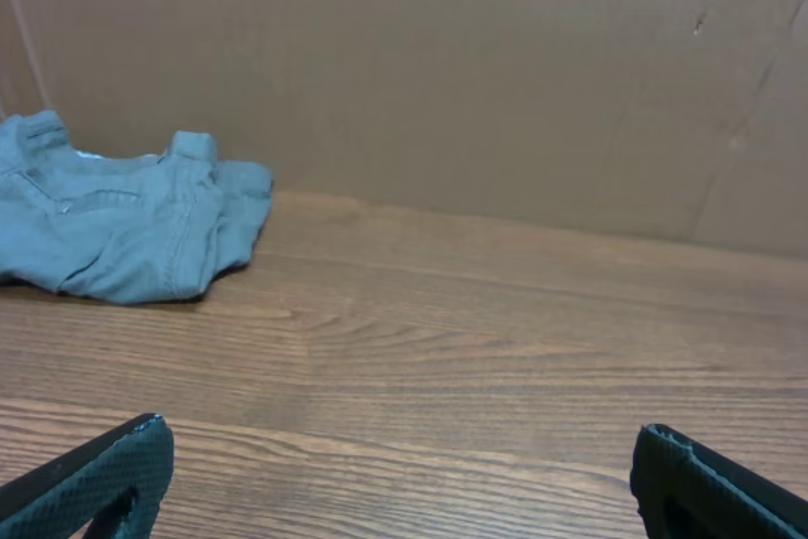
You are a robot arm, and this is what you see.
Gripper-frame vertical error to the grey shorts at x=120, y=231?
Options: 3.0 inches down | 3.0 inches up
3.0 inches down
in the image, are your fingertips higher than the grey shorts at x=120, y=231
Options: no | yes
no
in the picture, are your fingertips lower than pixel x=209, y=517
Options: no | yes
no
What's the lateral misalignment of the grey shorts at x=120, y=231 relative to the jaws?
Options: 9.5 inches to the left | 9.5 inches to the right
9.5 inches to the left
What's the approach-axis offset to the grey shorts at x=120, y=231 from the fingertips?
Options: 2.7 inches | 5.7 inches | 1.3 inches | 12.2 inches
12.2 inches
